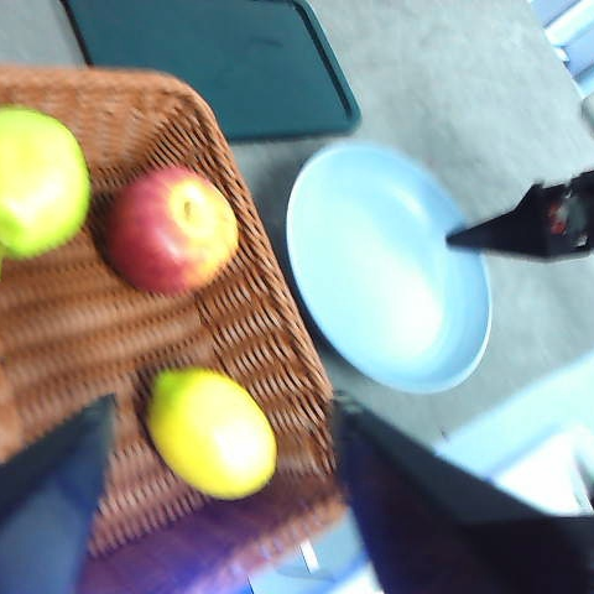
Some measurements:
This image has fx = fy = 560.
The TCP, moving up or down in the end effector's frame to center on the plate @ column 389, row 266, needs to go 3.1 inches down.
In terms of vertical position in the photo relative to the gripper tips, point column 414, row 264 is further up.
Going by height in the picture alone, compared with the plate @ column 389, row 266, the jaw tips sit lower.
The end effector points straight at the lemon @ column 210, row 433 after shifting 0.2 inches to the left and 3.6 inches down.
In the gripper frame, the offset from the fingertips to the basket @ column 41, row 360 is 4.0 inches to the left, 2.8 inches down and 6.5 inches forward.
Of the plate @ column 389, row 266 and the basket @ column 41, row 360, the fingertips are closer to the basket.
